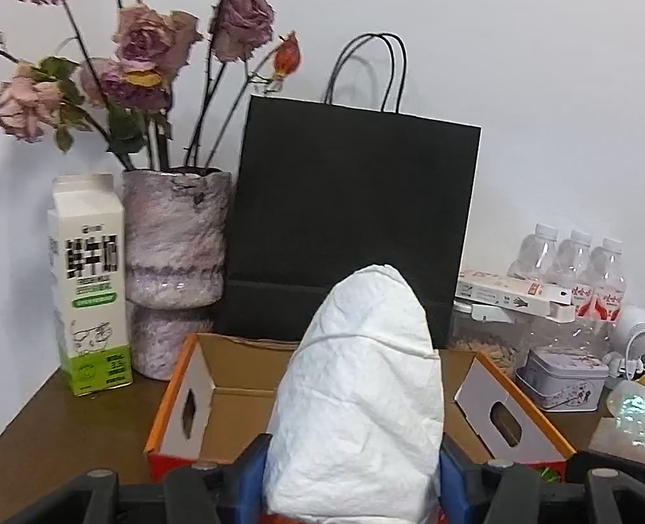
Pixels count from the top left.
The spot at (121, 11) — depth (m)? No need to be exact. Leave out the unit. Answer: 0.34
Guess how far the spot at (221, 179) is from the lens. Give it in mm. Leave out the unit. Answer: 499
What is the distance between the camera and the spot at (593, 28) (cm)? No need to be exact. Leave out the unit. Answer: 56
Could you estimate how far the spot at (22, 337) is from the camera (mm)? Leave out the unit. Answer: 614
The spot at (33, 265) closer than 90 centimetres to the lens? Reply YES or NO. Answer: YES
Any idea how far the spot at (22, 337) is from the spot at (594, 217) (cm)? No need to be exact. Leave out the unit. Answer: 87
